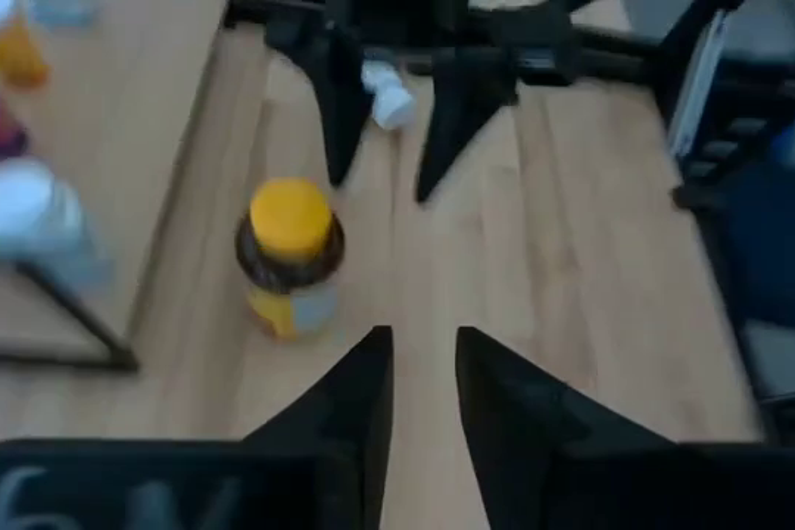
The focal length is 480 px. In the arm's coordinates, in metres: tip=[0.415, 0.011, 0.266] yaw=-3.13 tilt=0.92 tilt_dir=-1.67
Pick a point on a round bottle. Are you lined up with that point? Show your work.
Round bottle: at (290, 236)
Where the gripper would land if it went straight down: (348, 498)
Error right in the image ≈ -0.049 m
Error up in the image ≈ 0.120 m
Image right, in the arm's axes = (cos(yaw), sin(yaw)) = (cos(-3.13), sin(-3.13)) = (-1.000, -0.012)
Image up, in the arm's axes = (-sin(yaw), cos(yaw)) = (0.012, -1.000)
Move = error right × image right + error up × image up = -0.049 × (-1.000, -0.012) + 0.120 × (0.012, -1.000) = (0.050, -0.119) m
Goal = tip + move = (0.415, 0.011) + (0.050, -0.119) = (0.465, -0.108) m
Length of the move = √(0.050² + (-0.119)²) = 0.129 m
Lined up (within 0.02 m)? 0.129 ≥ 0.02, so no
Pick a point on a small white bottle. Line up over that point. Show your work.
Small white bottle: at (25, 203)
Where the gripper would land if it went straight down: (348, 498)
Error right in the image ≈ -0.197 m
Error up in the image ≈ 0.128 m
Image right, in the arm's axes = (cos(yaw), sin(yaw)) = (cos(-3.13), sin(-3.13)) = (-1.000, -0.012)
Image up, in the arm's axes = (-sin(yaw), cos(yaw)) = (0.012, -1.000)
Move = error right × image right + error up × image up = -0.197 × (-1.000, -0.012) + 0.128 × (0.012, -1.000) = (0.199, -0.126) m
Goal = tip + move = (0.415, 0.011) + (0.199, -0.126) = (0.614, -0.115) m
Length of the move = √(0.199² + (-0.126)²) = 0.236 m
Lined up already (within 0.02 m)? 0.236 ≥ 0.02, so no
